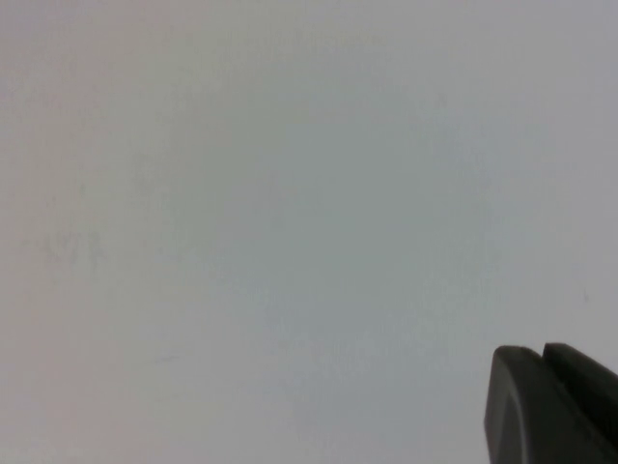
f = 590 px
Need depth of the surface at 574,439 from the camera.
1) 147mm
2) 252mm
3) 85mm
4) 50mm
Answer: 3
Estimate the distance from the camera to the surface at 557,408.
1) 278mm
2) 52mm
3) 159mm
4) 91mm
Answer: 4
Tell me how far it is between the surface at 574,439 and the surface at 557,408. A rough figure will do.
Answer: 7mm.
